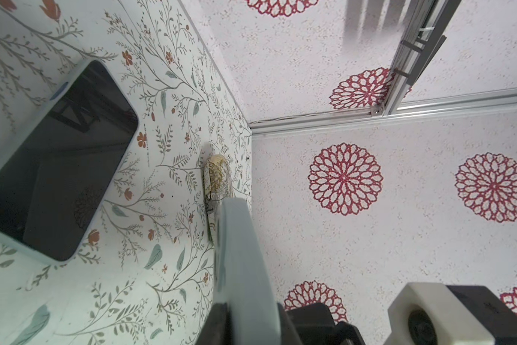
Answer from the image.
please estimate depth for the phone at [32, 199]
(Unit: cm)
The depth is 15.4 centimetres.
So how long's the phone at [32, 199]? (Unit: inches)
Around 5.5 inches, longest side.
